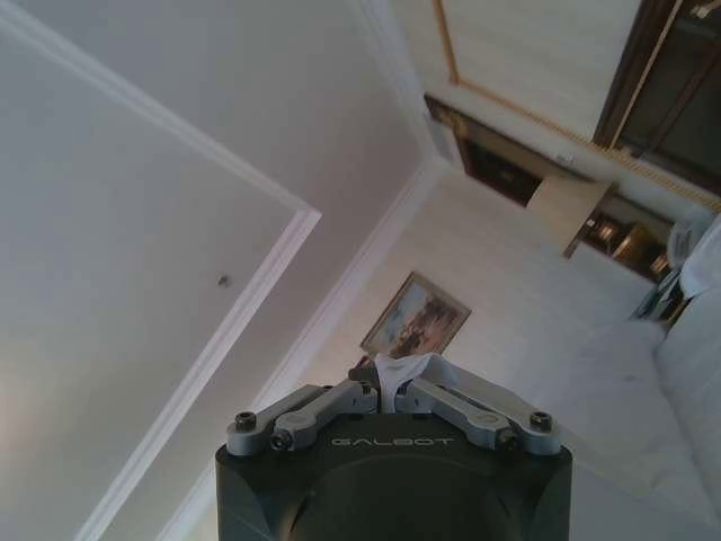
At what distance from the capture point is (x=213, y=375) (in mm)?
3213

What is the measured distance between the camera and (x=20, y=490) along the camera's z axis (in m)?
2.522

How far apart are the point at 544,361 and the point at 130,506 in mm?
3367

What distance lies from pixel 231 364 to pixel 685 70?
121.37 inches

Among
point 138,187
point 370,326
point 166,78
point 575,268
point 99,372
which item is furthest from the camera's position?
point 370,326

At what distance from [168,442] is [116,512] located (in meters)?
0.658

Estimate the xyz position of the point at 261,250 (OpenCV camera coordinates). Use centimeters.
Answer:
(-63.5, -15.3, 300.1)

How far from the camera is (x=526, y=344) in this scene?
3.389 metres

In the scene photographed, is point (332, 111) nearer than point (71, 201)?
No

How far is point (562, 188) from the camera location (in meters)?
2.185

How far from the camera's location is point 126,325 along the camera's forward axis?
2.410m

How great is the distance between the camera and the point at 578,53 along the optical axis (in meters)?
1.512

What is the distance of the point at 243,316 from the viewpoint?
315.2 centimetres

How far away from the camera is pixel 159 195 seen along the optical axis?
2083 mm

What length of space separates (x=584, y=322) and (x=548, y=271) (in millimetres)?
463

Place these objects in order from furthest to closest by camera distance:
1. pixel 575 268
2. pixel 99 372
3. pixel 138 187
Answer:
1. pixel 575 268
2. pixel 99 372
3. pixel 138 187

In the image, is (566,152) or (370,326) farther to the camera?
(370,326)

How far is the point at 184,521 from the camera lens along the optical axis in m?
4.141

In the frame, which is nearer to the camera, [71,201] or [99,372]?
[71,201]

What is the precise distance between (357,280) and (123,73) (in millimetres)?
2661

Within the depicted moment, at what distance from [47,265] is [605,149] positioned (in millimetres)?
2470

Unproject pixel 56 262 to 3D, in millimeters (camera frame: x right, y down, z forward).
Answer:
(-1275, -48, 1869)

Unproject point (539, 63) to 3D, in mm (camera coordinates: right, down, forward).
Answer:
(715, -817, 1707)
